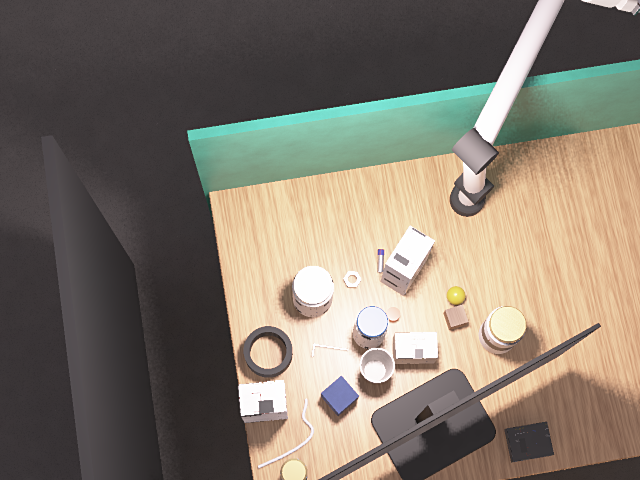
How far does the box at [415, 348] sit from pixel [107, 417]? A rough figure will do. about 2 feet
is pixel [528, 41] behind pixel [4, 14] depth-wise no
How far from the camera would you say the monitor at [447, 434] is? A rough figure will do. about 8 feet
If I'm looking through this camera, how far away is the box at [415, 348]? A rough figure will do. about 8 feet
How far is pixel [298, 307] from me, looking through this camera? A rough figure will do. about 8 feet
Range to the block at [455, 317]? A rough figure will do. about 8 feet
